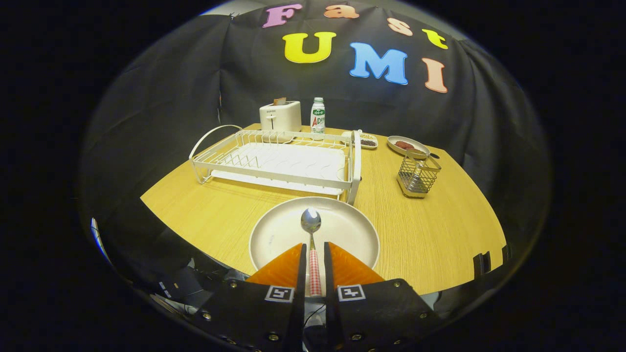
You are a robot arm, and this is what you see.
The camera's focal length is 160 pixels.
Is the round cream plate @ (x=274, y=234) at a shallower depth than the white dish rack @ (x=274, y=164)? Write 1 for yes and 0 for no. 1
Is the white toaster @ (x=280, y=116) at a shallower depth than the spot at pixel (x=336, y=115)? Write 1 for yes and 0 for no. 1
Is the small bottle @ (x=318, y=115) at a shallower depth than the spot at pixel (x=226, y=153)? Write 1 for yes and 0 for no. 0
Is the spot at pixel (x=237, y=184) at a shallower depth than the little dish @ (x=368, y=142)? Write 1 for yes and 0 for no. 1
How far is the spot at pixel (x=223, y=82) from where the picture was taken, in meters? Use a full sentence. From where the picture was taken, the spot at pixel (x=223, y=82) is about 0.730 m away.
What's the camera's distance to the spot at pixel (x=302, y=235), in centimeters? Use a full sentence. Seen from the camera, the spot at pixel (x=302, y=235) lies at a depth of 24.9 cm.
